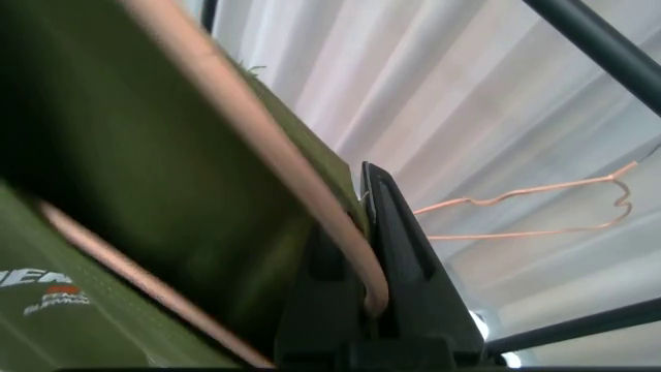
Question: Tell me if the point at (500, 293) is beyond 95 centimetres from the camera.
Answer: yes

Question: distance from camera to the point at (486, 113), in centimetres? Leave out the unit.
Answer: 101.2

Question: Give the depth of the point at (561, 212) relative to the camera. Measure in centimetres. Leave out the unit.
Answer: 101.1

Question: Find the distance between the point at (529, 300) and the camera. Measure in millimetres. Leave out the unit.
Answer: 1241

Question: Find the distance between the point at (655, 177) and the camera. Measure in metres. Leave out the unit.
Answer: 0.832

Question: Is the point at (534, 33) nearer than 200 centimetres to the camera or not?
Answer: yes

